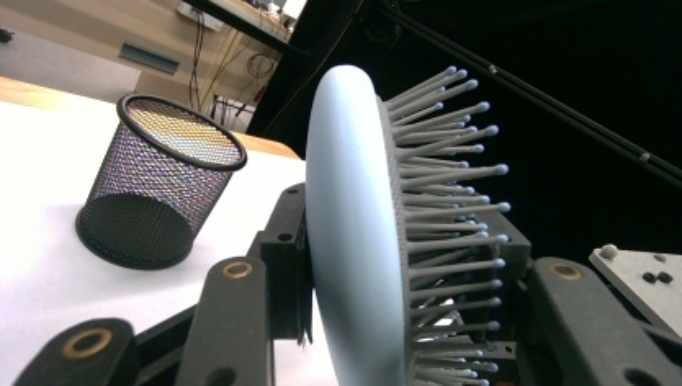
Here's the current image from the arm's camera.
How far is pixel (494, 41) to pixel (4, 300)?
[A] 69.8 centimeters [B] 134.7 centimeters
B
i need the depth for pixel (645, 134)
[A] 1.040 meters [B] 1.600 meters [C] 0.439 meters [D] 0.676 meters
A
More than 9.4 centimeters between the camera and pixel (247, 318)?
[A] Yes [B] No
B
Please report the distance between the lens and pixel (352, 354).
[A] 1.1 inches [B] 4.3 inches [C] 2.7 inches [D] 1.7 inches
C
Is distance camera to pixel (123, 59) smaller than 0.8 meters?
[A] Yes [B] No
B
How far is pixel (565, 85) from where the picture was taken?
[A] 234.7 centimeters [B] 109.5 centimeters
B
